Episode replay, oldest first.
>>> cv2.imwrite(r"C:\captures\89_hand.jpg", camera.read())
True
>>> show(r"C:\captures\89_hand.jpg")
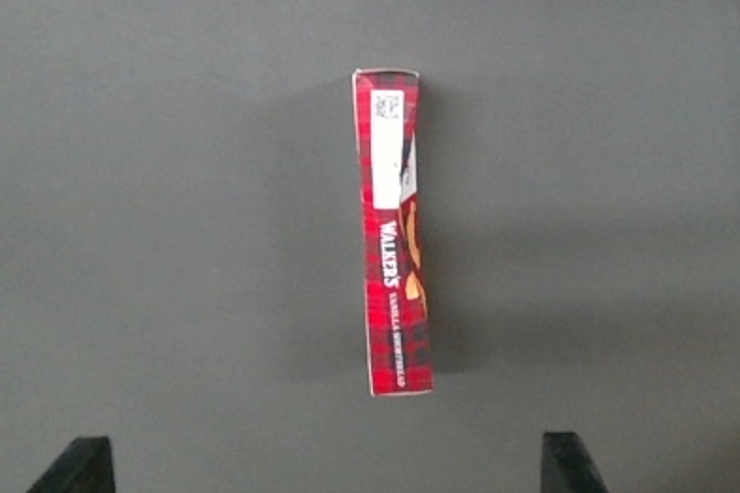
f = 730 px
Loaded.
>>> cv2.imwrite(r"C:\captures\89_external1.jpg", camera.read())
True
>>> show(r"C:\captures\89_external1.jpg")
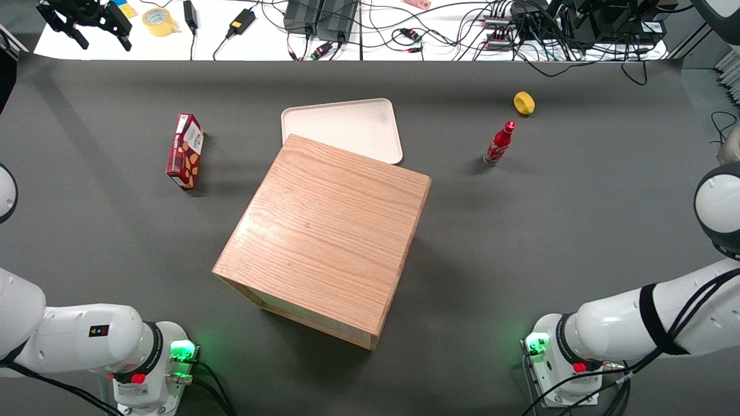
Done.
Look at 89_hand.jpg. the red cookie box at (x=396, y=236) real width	3.8 cm
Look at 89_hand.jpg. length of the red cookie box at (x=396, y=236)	22.2 cm
